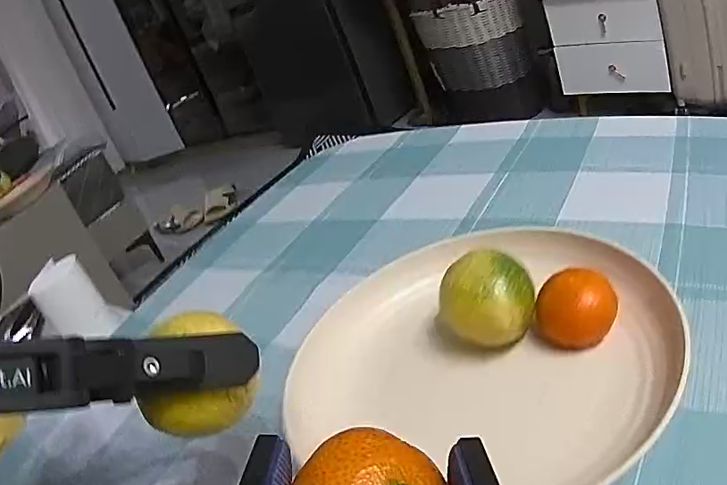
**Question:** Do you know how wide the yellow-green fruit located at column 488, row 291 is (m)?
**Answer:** 0.05 m

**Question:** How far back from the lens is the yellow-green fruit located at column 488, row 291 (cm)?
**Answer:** 25 cm

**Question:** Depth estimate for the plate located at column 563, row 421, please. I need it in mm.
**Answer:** 228 mm

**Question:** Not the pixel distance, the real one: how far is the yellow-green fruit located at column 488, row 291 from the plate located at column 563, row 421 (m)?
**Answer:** 0.07 m

